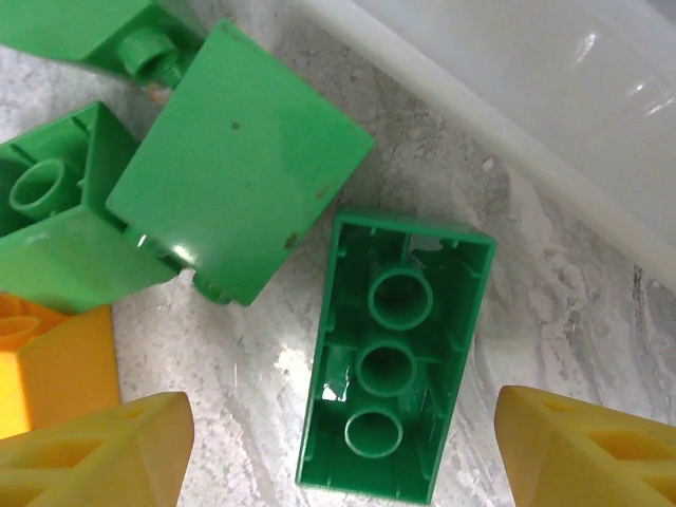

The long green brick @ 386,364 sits four inches from the camera.
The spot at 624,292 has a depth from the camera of four inches.
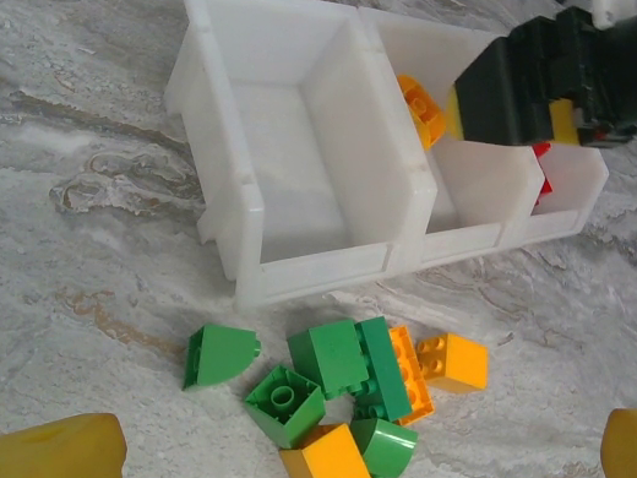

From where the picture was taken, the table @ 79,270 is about ten inches away.
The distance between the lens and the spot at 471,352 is thirteen inches.
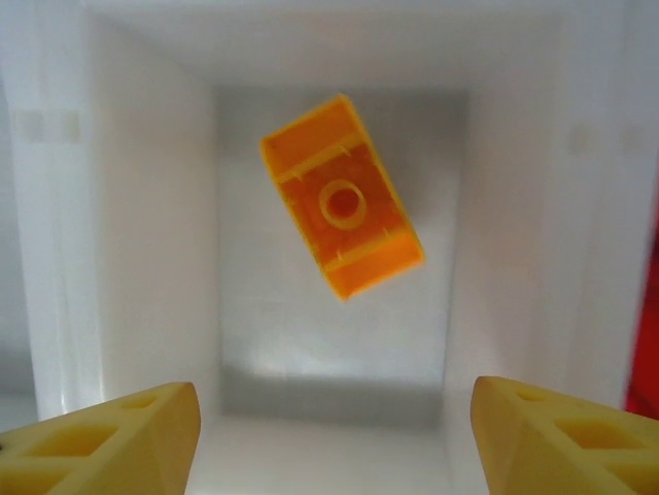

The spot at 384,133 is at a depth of six inches.
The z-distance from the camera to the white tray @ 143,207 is four inches.
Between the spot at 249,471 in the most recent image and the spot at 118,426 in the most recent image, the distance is four inches.
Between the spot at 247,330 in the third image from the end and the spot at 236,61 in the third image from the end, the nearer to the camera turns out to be the spot at 236,61 in the third image from the end.
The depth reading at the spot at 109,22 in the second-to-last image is thirteen inches.
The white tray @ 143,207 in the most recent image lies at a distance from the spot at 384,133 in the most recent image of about four inches.
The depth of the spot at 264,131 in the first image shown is three inches.
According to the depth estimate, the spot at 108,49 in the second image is thirteen inches from the camera.
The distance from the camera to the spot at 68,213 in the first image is three inches.
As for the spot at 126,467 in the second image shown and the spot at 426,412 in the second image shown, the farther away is the spot at 426,412 in the second image shown.
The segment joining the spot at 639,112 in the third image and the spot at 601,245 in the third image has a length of one inch.
